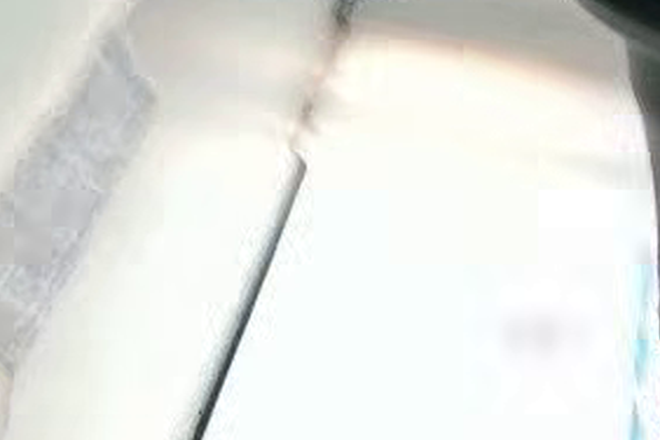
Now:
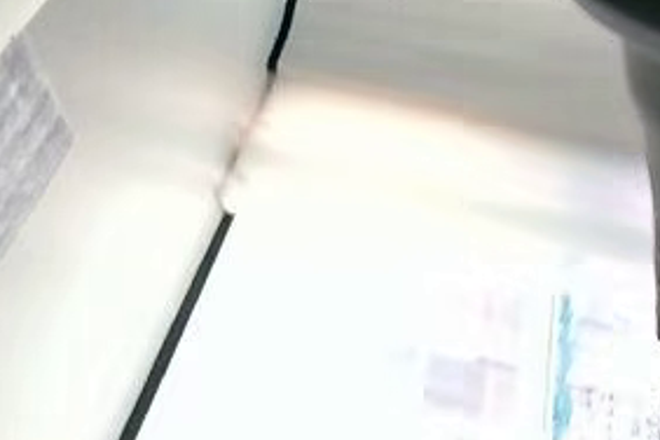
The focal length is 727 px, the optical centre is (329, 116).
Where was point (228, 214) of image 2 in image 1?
[303, 164]
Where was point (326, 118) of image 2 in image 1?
[398, 69]
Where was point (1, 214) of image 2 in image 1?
[97, 174]
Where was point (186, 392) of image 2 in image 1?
[273, 334]
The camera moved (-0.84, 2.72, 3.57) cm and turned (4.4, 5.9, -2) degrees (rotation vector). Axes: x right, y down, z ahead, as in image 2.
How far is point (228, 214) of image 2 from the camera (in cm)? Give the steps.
Match in image 1: (303, 164)
Lens distortion: small
Corrected for the turn = (303, 164) rotated by (-4.4, -5.9, 2) degrees = (224, 219)
Parallax in y = 219 - 214 = 5 px, too small to triangulate
Depth ~ 243.2 cm
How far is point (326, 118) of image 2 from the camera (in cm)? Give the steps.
Match in image 1: (398, 69)
Lens distortion: small
Corrected for the turn = (398, 69) rotated by (-4.4, -5.9, 2) degrees = (323, 126)
Parallax in y = 126 - 118 = 8 px, too small to triangulate
Depth ~ 251.4 cm
